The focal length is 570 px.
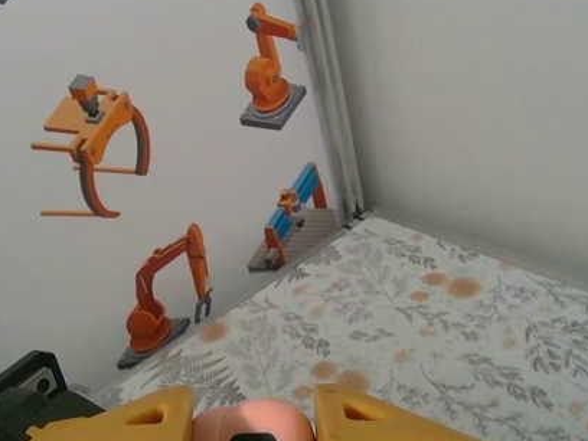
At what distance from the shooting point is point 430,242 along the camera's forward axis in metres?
0.839

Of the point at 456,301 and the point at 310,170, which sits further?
the point at 310,170

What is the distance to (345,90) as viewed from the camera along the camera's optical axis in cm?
94.0

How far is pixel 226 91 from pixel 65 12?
0.799ft

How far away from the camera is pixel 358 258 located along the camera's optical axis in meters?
0.845

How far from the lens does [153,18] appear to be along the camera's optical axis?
69.9cm

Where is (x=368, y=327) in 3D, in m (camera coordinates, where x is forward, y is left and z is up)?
(0.714, -0.091, -0.132)

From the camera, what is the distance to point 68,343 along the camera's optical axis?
0.745 meters

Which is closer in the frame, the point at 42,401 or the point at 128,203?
the point at 42,401

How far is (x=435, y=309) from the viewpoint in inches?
28.21

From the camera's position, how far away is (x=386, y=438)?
2.93 inches

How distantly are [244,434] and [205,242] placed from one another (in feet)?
2.533

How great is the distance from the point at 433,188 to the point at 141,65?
474mm

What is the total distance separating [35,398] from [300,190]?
0.762 meters

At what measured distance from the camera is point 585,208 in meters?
0.714

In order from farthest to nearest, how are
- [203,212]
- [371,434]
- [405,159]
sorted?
1. [405,159]
2. [203,212]
3. [371,434]

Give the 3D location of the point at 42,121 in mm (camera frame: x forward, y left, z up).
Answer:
(647, 297, 117)

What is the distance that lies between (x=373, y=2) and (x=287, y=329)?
0.472 meters

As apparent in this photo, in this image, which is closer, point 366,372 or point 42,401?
point 42,401

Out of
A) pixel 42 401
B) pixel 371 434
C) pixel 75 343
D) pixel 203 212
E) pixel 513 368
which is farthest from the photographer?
pixel 203 212

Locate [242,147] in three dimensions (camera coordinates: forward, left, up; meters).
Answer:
(0.842, 0.077, 0.108)

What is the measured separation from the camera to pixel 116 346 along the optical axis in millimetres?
795

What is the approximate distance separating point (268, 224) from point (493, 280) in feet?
1.139
